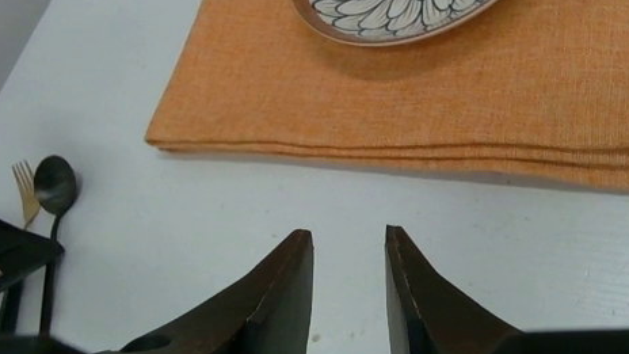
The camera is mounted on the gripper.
Seen from the camera, would moving rightward make the gripper's sideways miss of the fork near <7, 316> worse?
1: no
2: yes
2: yes
Which sideways error, right or left from the camera's view, does the gripper have when the black spoon near <56, 187> is the reference?
1: right
2: left
1: right
In image coordinates where y increases downward, which object has the smaller y value: the black spoon near <56, 187> or the fork near <7, 316>?
1: the black spoon
2: the fork
1: the black spoon
